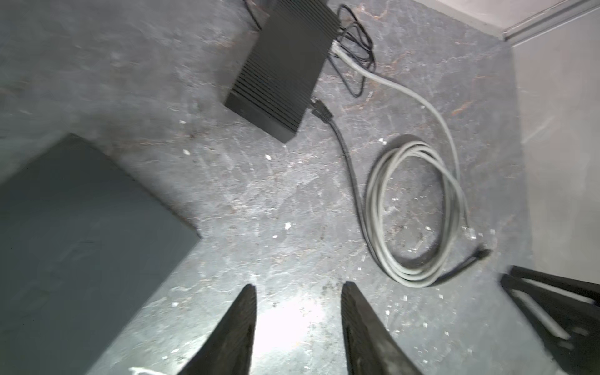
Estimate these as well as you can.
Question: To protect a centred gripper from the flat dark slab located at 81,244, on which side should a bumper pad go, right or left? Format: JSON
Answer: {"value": "left"}

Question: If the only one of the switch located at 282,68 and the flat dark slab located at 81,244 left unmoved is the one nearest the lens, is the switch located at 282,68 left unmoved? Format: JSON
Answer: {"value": "no"}

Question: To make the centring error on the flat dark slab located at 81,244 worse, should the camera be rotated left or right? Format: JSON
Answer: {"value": "right"}

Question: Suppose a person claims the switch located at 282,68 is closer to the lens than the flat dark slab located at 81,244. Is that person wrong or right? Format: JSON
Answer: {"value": "wrong"}

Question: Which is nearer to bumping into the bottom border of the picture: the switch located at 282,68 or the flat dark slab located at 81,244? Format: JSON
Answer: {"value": "the flat dark slab"}

